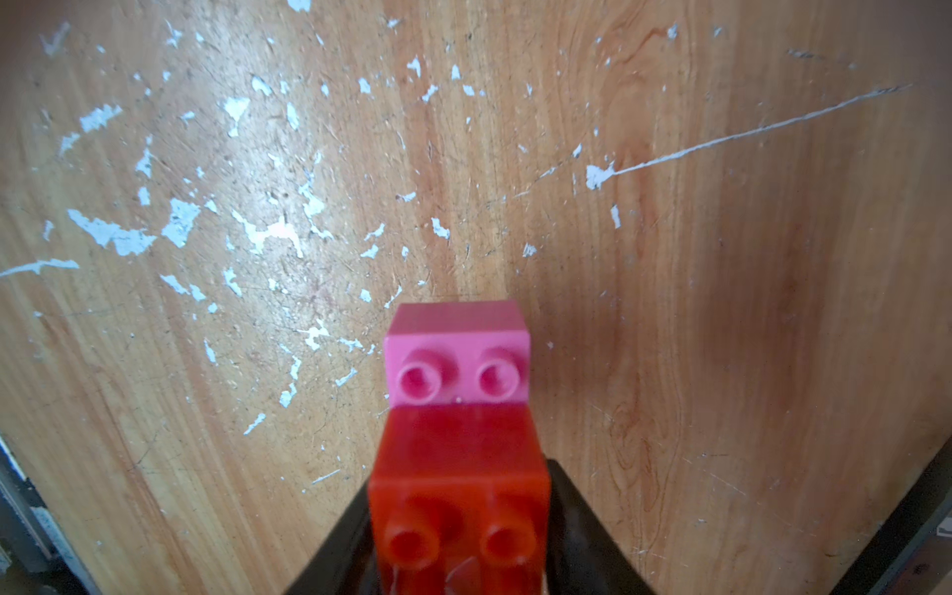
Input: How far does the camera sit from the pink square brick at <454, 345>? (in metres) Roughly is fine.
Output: 0.07 m
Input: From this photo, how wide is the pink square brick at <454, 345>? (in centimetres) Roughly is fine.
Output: 2 cm
